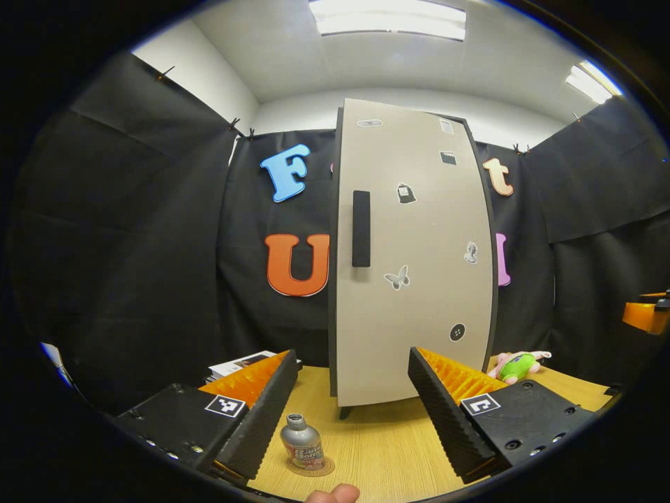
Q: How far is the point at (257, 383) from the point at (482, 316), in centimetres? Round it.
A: Roughly 47 centimetres
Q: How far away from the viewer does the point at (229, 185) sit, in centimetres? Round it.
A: Roughly 97 centimetres
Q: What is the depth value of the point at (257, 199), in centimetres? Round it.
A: Roughly 99 centimetres
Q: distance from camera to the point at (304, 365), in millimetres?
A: Roughly 823 millimetres
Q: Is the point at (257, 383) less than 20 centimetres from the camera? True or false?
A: True
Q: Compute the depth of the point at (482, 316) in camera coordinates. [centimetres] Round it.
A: Roughly 39 centimetres
